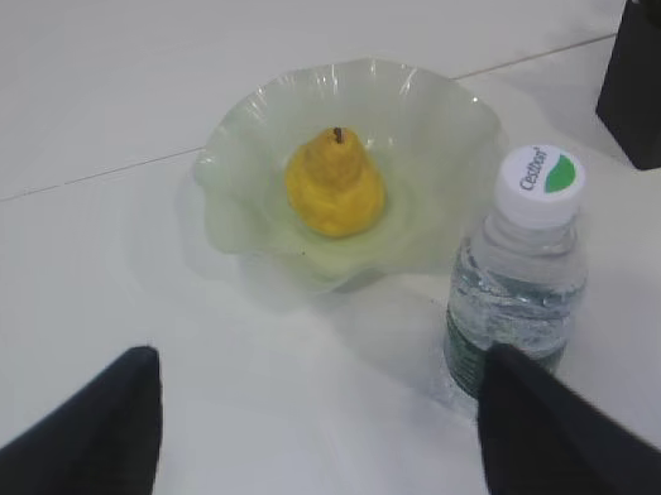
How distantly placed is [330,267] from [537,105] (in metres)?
0.232

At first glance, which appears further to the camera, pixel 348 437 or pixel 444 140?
pixel 444 140

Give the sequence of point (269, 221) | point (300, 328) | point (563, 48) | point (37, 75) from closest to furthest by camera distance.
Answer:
1. point (300, 328)
2. point (269, 221)
3. point (563, 48)
4. point (37, 75)

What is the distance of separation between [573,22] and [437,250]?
11.75 inches

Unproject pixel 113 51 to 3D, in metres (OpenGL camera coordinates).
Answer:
(-0.226, 0.204, -0.636)

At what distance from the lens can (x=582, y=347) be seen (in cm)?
38.9

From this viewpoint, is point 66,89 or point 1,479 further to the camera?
point 66,89

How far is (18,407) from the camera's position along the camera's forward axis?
40.1 centimetres

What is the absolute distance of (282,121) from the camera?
49.2 centimetres

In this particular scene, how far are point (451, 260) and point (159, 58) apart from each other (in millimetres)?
375

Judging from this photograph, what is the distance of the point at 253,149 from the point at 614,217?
266 millimetres

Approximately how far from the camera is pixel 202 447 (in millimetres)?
373

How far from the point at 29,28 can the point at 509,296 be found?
63.9 cm

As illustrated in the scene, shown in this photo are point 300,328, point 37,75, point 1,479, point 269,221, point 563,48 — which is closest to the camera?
point 1,479

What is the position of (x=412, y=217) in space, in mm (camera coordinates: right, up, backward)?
(61, 22, -461)

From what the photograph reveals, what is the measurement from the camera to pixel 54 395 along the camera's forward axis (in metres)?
0.403

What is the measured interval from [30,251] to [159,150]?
5.29 inches

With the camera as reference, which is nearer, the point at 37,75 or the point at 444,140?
the point at 444,140

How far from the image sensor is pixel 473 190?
0.446 meters

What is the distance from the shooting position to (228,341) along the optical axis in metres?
0.416

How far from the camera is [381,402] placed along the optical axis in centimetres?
37.9

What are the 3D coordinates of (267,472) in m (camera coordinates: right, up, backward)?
(-0.036, -0.129, -0.360)

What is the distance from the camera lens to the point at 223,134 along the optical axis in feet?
1.517
